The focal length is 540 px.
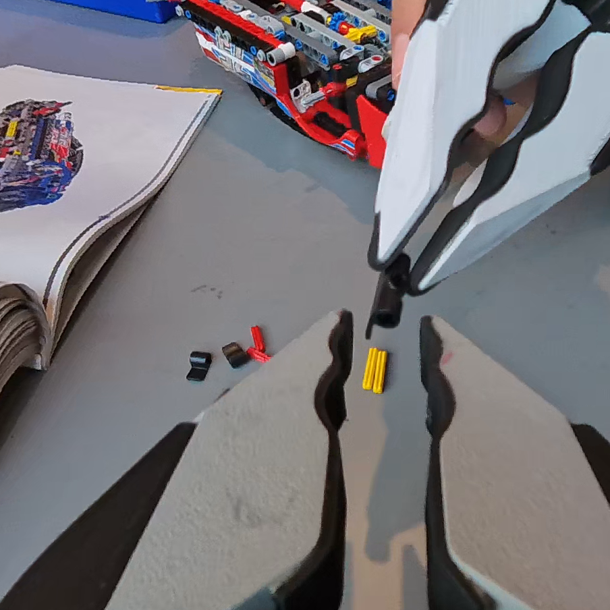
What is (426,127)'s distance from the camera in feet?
0.485

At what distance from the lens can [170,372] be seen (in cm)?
27.2

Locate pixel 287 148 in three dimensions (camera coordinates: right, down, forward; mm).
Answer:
(-8, -105, 397)

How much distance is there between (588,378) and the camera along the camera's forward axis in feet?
0.796

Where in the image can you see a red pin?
(258,345)

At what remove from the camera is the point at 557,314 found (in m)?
0.271

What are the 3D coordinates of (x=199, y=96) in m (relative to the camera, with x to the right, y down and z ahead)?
(-0.073, -0.153, 0.449)

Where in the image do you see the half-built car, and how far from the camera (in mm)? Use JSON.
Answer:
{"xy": [287, 30], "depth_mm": 364}

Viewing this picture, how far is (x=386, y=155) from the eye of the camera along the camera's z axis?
157mm

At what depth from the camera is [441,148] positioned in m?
0.147

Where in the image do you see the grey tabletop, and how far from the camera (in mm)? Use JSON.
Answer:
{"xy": [274, 227], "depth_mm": 341}

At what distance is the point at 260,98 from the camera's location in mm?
428

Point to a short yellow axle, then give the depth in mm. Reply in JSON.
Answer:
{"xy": [374, 370], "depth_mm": 255}

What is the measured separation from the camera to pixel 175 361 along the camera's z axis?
277mm
